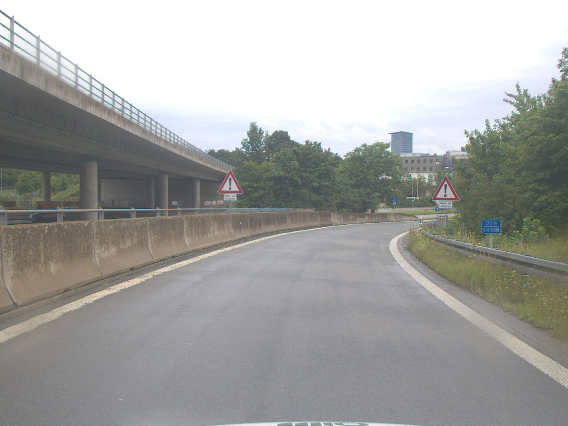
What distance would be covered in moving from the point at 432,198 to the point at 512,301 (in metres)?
16.2

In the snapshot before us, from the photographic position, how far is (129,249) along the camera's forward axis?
39.6ft

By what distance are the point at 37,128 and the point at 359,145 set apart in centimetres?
5001

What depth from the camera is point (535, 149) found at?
21652 millimetres

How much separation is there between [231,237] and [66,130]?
13075 millimetres

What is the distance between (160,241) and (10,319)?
7.17 meters

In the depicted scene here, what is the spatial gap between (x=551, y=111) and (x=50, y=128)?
22103 mm

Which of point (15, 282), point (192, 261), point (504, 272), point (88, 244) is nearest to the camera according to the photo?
point (15, 282)

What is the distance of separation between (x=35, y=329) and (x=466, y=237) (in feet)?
39.1

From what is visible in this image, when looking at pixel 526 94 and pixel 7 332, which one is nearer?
pixel 7 332

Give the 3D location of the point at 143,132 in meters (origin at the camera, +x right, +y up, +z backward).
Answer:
(-9.53, 5.19, -38.99)

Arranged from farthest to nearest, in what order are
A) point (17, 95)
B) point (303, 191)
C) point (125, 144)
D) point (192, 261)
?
point (303, 191)
point (125, 144)
point (17, 95)
point (192, 261)

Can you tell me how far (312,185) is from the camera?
5087 centimetres

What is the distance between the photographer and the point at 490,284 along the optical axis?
1103cm

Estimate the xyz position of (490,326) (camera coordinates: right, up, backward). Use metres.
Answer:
(2.76, -1.44, -7.63)

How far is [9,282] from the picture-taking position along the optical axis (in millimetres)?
7490

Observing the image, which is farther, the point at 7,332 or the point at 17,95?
the point at 17,95

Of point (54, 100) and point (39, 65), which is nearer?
point (39, 65)

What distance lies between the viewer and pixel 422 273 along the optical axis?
1362cm

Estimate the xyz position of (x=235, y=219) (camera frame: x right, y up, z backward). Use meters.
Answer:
(-1.93, -0.26, -22.82)

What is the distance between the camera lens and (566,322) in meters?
7.38

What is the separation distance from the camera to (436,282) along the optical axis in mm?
12057

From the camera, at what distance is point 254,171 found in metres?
52.5
